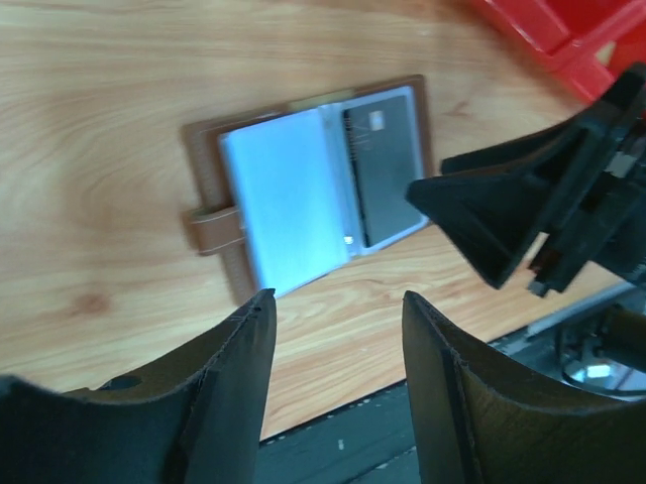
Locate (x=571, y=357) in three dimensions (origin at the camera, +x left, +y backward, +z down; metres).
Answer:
(-0.269, -0.455, 0.125)

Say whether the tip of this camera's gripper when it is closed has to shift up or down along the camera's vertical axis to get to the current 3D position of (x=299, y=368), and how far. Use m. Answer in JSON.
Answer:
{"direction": "down", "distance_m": 0.063}

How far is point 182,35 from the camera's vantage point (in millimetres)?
206

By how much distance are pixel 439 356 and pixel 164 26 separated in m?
0.191

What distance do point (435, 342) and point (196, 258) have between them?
165mm

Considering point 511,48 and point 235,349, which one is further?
point 511,48

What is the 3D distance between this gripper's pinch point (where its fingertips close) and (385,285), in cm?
16.4

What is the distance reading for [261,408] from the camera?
0.122 meters

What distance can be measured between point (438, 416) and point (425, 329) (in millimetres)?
22

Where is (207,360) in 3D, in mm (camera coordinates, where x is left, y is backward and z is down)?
(22, -86, 23)

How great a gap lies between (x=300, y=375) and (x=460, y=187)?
15.7cm

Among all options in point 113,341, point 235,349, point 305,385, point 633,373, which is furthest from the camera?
point 633,373

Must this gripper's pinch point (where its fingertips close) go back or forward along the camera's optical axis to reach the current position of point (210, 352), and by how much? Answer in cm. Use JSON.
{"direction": "back", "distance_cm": 5.9}

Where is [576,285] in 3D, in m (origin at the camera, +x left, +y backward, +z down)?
(-0.273, -0.455, 0.047)

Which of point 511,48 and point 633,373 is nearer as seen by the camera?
point 511,48

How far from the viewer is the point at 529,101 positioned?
1.139 feet

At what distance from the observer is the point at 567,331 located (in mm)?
444

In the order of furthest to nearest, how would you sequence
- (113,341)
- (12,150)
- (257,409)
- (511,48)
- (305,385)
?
(511,48)
(305,385)
(113,341)
(12,150)
(257,409)

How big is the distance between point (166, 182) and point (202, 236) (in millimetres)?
32

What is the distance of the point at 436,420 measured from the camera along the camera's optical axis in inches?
3.61

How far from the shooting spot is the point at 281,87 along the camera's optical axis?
9.30 inches

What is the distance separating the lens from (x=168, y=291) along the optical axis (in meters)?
0.228

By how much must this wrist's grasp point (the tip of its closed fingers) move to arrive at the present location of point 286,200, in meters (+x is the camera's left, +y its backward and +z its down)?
(0.025, -0.088, -0.041)

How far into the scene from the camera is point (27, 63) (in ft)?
0.587

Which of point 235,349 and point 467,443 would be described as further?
point 235,349

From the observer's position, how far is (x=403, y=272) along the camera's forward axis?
0.314 meters

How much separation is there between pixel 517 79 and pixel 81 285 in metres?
0.329
